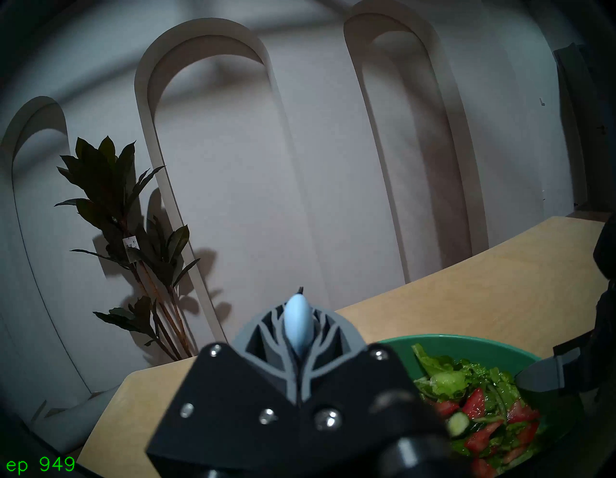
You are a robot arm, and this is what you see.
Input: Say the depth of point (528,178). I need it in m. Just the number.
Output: 1.70
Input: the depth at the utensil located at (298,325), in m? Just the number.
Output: 0.10
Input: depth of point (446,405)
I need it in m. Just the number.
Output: 0.16
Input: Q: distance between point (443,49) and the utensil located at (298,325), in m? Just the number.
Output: 2.23
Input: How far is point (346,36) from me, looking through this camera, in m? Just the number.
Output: 1.49
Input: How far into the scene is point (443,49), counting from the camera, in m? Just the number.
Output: 1.44
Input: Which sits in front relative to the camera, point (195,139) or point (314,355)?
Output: point (314,355)
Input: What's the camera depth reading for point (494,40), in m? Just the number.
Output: 1.51
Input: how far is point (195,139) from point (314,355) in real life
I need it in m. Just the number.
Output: 1.62
